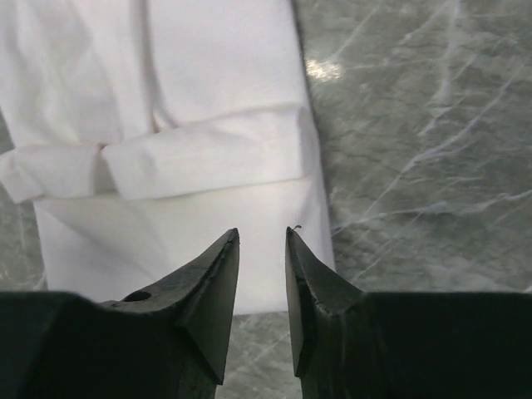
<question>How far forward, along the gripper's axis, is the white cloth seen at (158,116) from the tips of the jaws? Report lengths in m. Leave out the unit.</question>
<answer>0.109</answer>
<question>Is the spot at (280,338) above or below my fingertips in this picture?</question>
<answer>below</answer>
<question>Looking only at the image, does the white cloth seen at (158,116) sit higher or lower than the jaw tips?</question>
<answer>higher</answer>
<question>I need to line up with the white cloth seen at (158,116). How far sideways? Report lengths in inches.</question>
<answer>left: 3.0</answer>
